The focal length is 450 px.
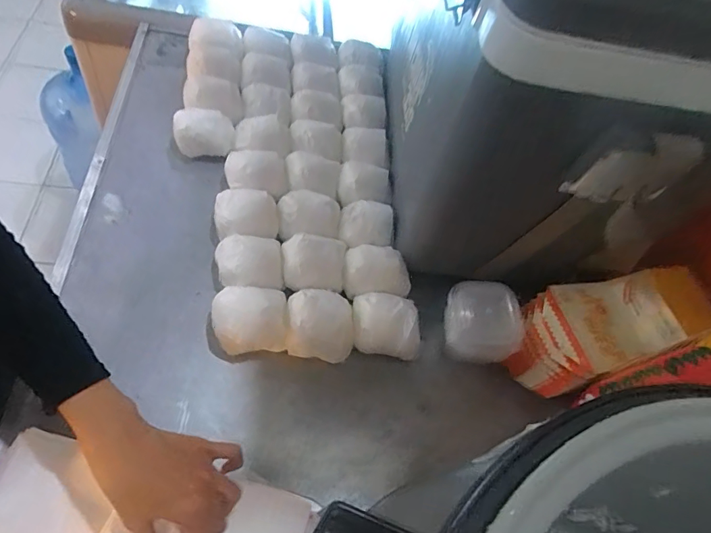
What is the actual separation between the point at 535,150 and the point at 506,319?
0.633 feet

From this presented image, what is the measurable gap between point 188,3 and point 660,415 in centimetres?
124.7

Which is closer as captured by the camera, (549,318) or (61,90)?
(549,318)

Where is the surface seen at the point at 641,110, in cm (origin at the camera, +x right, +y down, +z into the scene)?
(23.5, -12.9, 37.9)

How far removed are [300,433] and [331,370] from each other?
7.8cm

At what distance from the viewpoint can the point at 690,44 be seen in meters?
0.381

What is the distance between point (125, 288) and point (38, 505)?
0.792ft

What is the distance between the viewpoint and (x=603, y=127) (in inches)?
15.36

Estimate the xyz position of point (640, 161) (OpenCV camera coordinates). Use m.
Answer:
(0.248, -0.092, 0.402)

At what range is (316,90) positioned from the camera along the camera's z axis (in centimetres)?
76.2

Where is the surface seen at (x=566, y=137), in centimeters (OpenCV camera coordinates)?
(18.4, -11.3, 40.2)

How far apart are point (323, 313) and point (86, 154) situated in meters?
1.237

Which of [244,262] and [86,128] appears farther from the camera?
[86,128]

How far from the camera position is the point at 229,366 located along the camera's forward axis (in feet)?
1.704

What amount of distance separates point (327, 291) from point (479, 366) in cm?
21.2

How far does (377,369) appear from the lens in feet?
1.810

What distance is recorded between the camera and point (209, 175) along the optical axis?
0.645 metres

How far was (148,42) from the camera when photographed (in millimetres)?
802

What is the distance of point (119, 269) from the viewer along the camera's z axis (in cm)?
55.5

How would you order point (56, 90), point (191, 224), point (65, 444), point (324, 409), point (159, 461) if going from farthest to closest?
point (56, 90)
point (191, 224)
point (324, 409)
point (65, 444)
point (159, 461)

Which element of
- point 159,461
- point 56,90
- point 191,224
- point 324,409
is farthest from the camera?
point 56,90

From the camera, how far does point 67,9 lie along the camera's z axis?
0.820m

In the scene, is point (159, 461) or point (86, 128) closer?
point (159, 461)
